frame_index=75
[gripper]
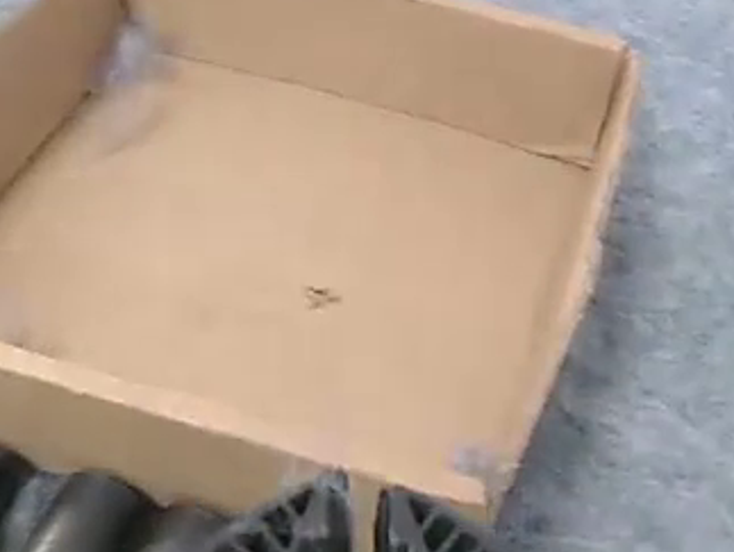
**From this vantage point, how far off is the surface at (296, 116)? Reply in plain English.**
The depth is 311 mm.

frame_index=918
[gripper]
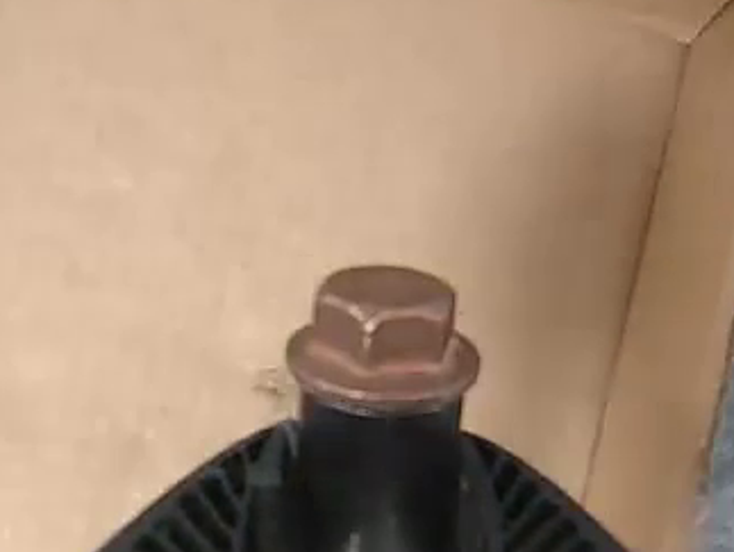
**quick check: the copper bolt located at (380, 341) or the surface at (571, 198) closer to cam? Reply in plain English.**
The copper bolt located at (380, 341) is nearer the lens.

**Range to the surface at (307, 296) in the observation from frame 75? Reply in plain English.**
The surface at (307, 296) in the observation from frame 75 sits about 264 mm away.

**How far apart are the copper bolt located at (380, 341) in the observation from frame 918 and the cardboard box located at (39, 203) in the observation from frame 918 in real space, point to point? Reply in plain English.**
The distance is about 104 mm.

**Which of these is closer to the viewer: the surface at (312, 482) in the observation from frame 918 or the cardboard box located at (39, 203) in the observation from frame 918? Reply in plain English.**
The surface at (312, 482) in the observation from frame 918 is closest.

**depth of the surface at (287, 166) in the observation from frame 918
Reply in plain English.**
Estimated at 187 mm.

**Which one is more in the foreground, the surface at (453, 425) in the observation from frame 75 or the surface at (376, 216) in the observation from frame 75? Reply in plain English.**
The closer one is the surface at (453, 425) in the observation from frame 75.

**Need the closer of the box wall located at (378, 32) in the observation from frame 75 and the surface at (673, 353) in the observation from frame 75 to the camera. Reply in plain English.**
The closer one is the surface at (673, 353) in the observation from frame 75.

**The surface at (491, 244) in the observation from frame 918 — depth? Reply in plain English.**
I'd say 184 mm.

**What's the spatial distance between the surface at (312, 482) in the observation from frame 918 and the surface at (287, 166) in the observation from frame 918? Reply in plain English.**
They're about 85 mm apart.

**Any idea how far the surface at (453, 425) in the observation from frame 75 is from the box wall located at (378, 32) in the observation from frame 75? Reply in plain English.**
My estimate is 129 mm.

